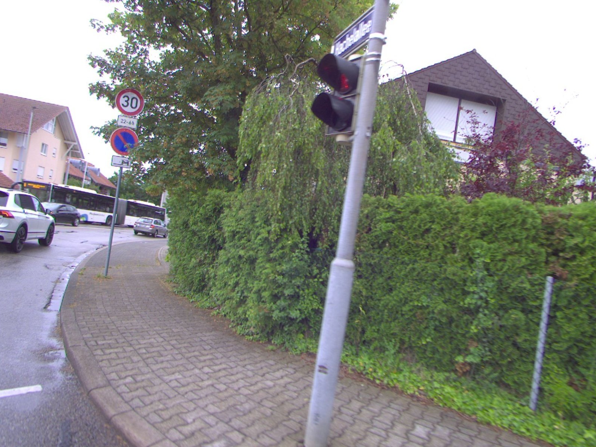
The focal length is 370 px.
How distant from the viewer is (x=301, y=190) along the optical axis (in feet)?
15.5

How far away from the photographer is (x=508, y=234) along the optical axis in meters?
3.59

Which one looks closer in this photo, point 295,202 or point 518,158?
point 295,202

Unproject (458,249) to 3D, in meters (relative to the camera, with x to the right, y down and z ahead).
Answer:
(1.75, 0.28, 3.97)

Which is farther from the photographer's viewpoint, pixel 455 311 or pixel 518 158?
pixel 518 158

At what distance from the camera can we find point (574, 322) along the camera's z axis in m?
3.30

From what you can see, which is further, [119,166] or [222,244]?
[119,166]

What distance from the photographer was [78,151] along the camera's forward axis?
53.5 m

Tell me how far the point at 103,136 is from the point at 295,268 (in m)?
6.48

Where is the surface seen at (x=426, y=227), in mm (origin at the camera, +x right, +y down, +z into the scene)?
(1446, 46, 4110)

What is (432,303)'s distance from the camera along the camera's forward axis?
3.87 metres

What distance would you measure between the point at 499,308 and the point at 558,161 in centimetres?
346

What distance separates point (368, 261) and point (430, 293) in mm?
800

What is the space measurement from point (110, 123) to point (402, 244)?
769 cm

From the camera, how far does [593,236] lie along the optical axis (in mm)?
3323

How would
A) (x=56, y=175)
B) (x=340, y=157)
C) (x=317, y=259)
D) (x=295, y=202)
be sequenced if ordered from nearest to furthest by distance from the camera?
1. (x=295, y=202)
2. (x=317, y=259)
3. (x=340, y=157)
4. (x=56, y=175)

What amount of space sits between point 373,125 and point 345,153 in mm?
2395

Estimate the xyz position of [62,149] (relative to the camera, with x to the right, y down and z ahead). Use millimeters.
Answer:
(-32774, -9849, 52031)

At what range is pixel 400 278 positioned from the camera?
418 centimetres

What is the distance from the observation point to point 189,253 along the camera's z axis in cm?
717

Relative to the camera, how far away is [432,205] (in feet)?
13.9

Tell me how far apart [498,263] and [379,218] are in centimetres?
139

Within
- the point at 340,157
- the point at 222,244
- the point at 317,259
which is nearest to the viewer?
the point at 317,259
